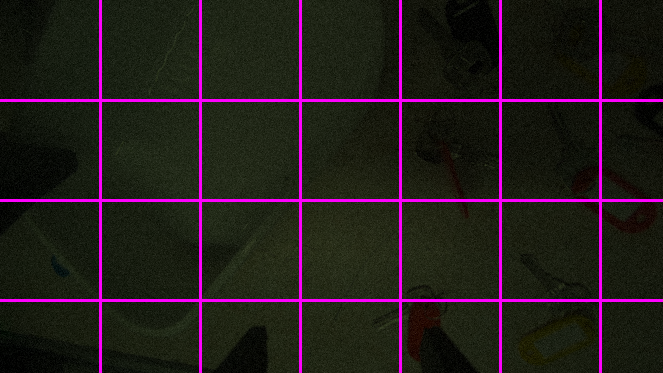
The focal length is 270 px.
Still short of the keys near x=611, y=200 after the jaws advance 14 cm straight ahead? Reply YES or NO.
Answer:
NO
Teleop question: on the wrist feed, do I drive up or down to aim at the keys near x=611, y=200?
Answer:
Up
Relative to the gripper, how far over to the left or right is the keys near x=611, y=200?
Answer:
Right 16.1 cm
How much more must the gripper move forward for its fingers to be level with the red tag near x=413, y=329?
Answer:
~7.4 cm
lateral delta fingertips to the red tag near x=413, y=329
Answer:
Right 5.7 cm
